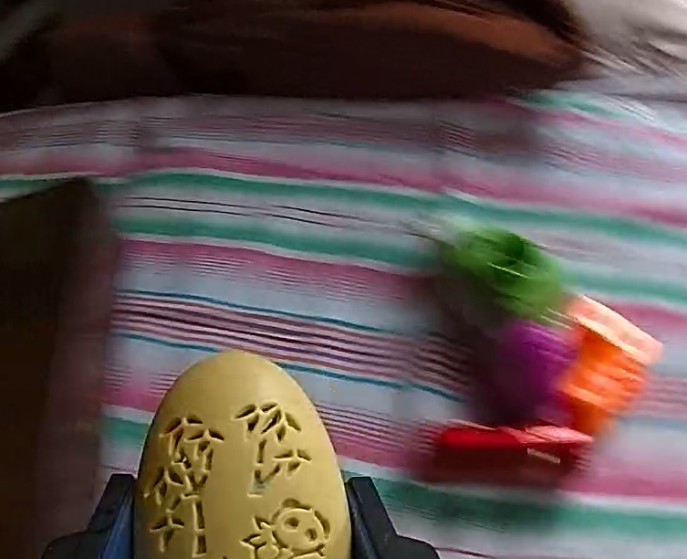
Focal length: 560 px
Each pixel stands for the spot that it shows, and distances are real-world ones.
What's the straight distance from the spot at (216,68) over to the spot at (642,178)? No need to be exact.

34 cm

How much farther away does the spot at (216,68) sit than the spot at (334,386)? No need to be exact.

18 cm

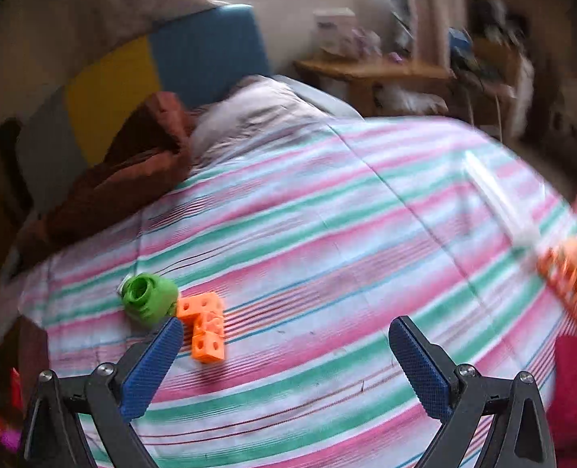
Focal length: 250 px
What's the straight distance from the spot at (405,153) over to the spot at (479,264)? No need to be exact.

21 cm

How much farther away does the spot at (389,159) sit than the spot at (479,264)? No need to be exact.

13 cm

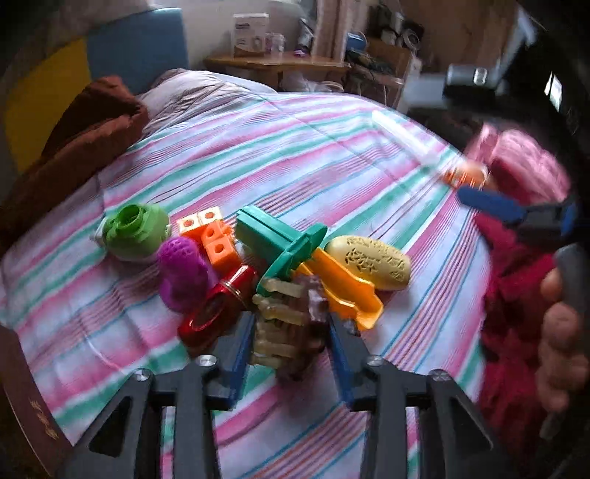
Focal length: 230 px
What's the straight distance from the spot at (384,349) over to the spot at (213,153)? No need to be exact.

29 cm

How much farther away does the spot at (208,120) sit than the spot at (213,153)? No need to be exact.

6 cm

